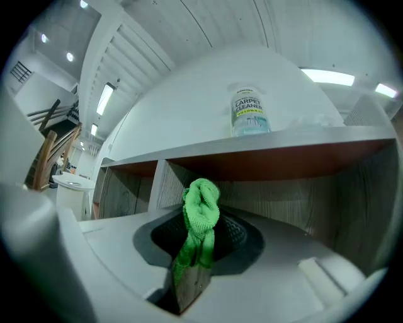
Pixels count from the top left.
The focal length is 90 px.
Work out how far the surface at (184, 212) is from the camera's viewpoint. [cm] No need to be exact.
8 cm
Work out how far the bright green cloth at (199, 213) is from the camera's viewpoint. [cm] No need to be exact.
7 cm
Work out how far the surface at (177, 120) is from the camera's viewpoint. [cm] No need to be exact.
35 cm
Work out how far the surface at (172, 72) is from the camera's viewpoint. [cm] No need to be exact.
93 cm
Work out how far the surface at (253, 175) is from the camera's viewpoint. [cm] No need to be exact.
12 cm
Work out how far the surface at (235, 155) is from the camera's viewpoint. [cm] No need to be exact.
7 cm
